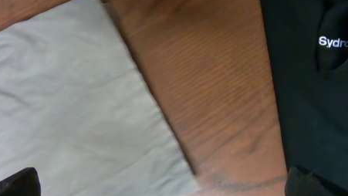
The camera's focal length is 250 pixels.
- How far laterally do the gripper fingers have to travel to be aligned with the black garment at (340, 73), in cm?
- 19.1 cm right
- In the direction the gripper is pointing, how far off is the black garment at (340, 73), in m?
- 0.181 m
